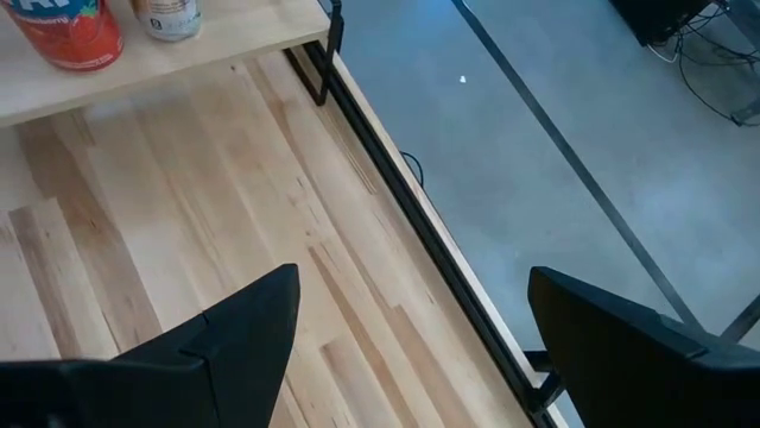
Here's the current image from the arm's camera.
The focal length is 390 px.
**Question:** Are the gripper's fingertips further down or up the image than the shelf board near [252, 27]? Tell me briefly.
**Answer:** In the image, the gripper's fingertips appear further down.

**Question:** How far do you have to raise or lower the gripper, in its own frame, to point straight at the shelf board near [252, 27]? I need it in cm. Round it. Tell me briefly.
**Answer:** The gripper should go 10 cm up.

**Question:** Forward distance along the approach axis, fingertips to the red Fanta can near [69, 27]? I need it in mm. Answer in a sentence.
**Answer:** The forward offset of the red Fanta can near [69, 27] from the gripper's fingertips along the gripper's axis is 233 mm.

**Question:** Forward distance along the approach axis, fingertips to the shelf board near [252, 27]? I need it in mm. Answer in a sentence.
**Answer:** The forward offset of the shelf board near [252, 27] from the gripper's fingertips along the gripper's axis is 350 mm.

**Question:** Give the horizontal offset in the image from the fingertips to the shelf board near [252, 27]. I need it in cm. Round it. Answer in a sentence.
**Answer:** The side-to-side move that centers the gripper on the shelf board near [252, 27] is 15 cm left.

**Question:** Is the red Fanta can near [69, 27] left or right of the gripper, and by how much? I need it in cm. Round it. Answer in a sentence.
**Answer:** The horizontal offset in the image from the tool tip to the red Fanta can near [69, 27] is 26 cm left.

